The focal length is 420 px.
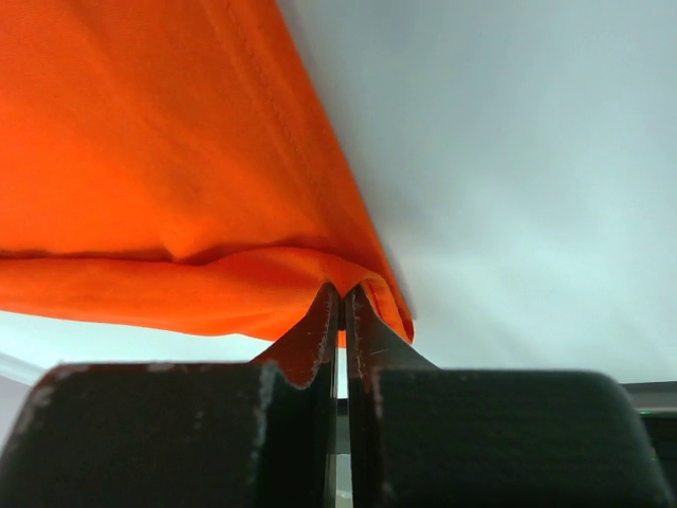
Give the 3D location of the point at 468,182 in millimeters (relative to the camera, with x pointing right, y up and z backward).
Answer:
(48, 29, -145)

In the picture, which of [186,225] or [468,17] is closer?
[468,17]

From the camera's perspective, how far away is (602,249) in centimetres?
15.5

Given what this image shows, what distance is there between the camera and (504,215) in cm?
15.3

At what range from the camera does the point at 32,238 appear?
216mm

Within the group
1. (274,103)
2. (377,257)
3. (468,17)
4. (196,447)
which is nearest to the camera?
(196,447)

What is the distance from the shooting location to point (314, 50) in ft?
0.39

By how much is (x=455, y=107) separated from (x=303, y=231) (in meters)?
0.07

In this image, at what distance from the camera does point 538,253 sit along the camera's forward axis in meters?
0.16

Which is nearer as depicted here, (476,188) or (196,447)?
(196,447)

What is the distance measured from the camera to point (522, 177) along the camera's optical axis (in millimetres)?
138

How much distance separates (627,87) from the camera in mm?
108

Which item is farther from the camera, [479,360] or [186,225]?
[479,360]

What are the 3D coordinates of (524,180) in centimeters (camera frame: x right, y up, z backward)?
(6.6, 2.9, -13.9)

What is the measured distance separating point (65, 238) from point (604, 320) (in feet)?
0.91

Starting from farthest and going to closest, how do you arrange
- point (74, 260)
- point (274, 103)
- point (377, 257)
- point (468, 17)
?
point (74, 260), point (377, 257), point (274, 103), point (468, 17)

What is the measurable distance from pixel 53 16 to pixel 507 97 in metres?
0.14

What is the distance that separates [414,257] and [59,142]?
0.504 feet

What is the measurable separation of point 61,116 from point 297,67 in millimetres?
93

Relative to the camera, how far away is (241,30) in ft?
0.37

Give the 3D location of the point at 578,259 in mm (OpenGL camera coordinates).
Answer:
(100, 1, -162)

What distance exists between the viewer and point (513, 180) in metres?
0.14

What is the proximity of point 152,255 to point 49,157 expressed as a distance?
6.2cm
